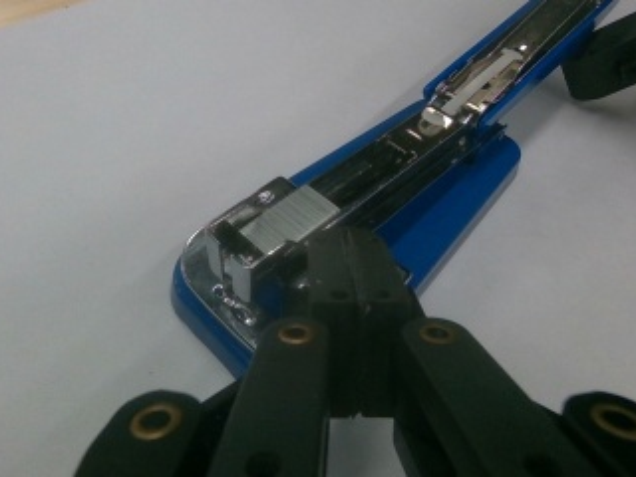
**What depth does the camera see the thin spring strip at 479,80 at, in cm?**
Around 15.2 centimeters.

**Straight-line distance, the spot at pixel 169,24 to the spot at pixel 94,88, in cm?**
Around 6.4 centimeters.

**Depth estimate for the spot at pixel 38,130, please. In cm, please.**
16.4 centimeters, roughly.

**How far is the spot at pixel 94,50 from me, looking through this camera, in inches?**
I'd estimate 7.9 inches.

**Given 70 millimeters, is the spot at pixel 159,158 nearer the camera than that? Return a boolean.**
False

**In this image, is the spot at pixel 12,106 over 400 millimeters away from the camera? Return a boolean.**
False

